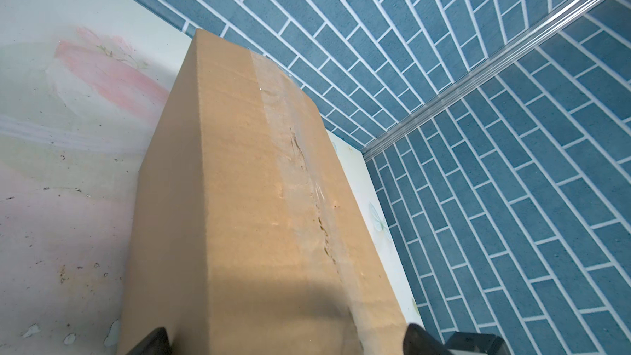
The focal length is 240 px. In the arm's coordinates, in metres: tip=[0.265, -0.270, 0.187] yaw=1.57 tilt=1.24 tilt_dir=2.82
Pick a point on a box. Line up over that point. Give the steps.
Box: pixel (255, 270)
Spot straight below the gripper: (282, 336)
Error right in the image ~ -0.019 m
Error up in the image ~ 0.019 m
Image right, in the arm's axes = (cos(yaw), sin(yaw)) = (cos(1.57), sin(1.57)) = (0.001, 1.000)
Image up, in the arm's axes = (-sin(yaw), cos(yaw)) = (-1.000, 0.001)
Move = error right * image right + error up * image up = -0.019 * (0.001, 1.000) + 0.019 * (-1.000, 0.001) = (-0.019, -0.019) m
Goal = tip + move = (0.265, -0.270) + (-0.019, -0.019) = (0.246, -0.289) m
Length of the move = sqrt((-0.019)**2 + (-0.019)**2) = 0.027 m
Lined up before moving (within 0.02 m)? 0.027 >= 0.02, so no
